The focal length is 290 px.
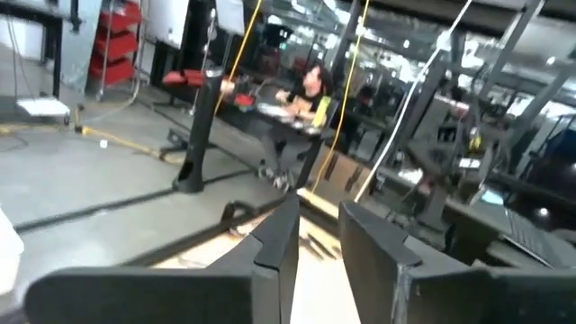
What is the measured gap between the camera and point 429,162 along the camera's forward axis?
50.7 centimetres

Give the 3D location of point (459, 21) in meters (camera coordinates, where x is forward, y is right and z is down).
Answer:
(2.760, 1.617, -1.379)

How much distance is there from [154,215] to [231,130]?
259.7 cm

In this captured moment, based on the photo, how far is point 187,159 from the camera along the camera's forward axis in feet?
8.115

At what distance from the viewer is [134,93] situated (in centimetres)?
445.5

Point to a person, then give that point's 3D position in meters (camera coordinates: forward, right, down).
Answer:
(310, 90), at (3.013, 0.201, -0.772)

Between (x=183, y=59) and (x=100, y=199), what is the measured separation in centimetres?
255.9

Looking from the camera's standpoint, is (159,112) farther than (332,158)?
Yes

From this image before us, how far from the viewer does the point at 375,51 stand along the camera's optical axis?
341.3 cm

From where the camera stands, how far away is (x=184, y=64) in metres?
3.976

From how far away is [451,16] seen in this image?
9.055 ft

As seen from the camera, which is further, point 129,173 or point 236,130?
point 236,130

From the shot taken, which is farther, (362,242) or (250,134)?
(250,134)

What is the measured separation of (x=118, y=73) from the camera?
3.862 metres

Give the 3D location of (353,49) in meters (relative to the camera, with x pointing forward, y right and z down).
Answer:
(3.441, 0.742, -1.376)

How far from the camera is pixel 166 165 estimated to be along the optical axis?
9.233ft

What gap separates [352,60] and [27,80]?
3.668 m

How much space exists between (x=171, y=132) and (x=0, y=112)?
1.492 meters
